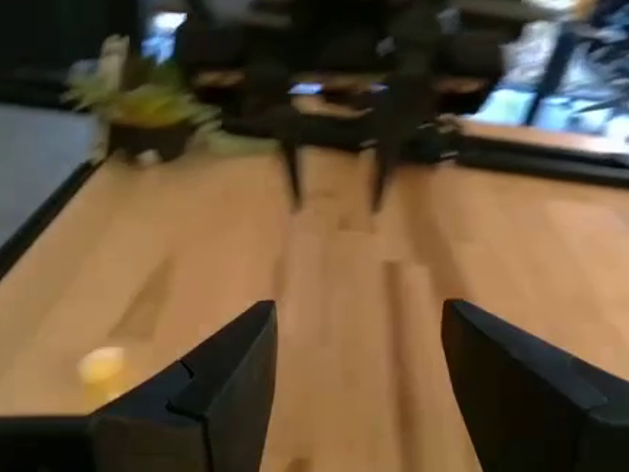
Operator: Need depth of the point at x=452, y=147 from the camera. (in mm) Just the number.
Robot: 635
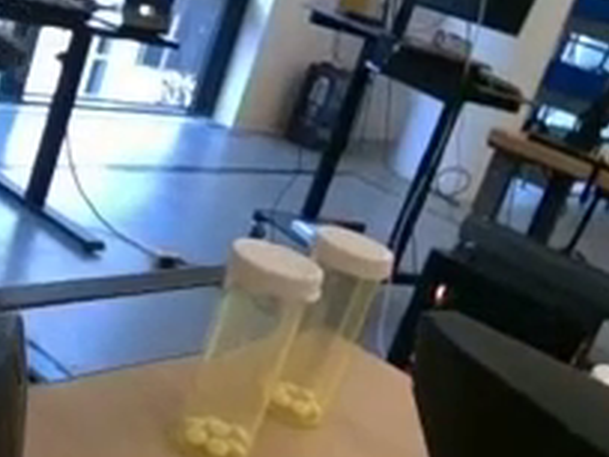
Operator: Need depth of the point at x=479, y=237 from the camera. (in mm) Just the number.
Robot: 3019
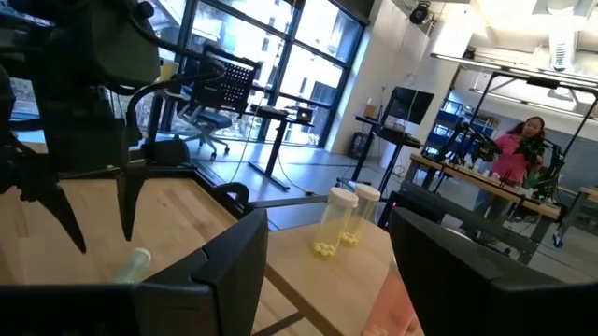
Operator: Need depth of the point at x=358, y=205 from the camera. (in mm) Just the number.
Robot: 311
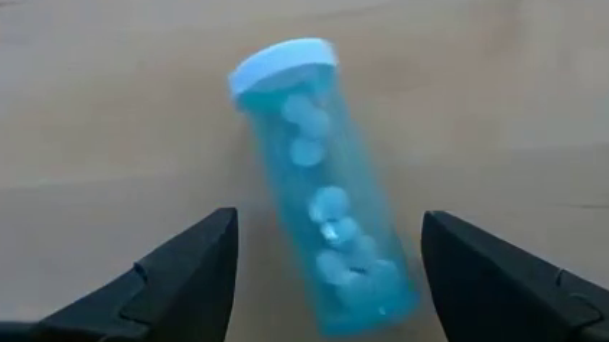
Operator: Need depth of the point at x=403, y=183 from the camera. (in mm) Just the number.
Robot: 116
